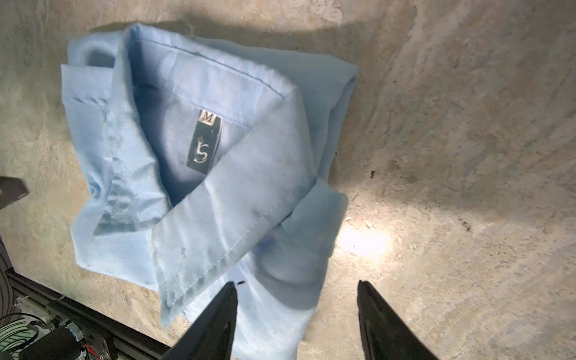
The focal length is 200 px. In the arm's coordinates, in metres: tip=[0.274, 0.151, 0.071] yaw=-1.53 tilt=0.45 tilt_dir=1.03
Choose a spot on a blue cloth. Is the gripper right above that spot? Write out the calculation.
Blue cloth: pixel (172, 229)
Spot straight below the gripper: (326, 228)
Gap right in the image ≈ -0.088 m
Gap up in the image ≈ 0.011 m
Image right, in the arm's axes = (cos(yaw), sin(yaw)) = (cos(-1.53), sin(-1.53)) = (0.041, -0.999)
Image up, in the arm's axes = (-sin(yaw), cos(yaw)) = (0.999, 0.041)
Move = gap right × image right + gap up × image up = -0.088 × (0.041, -0.999) + 0.011 × (0.999, 0.041) = (0.007, 0.088) m
New position = tip + move = (0.274, 0.151) + (0.007, 0.088) = (0.281, 0.239) m
Length of the move = √(0.007² + 0.088²) = 0.088 m
Lined up (within 0.02 m)? 0.088 ≥ 0.02, so no
